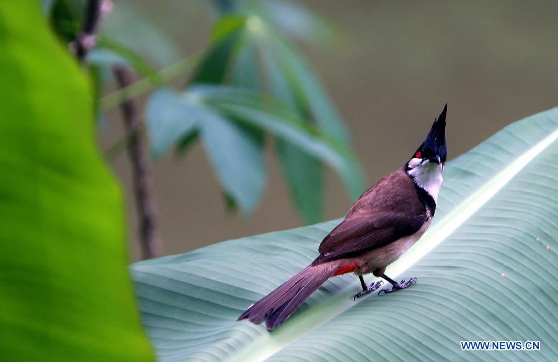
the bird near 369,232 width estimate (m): 0.06
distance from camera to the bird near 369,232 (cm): 66
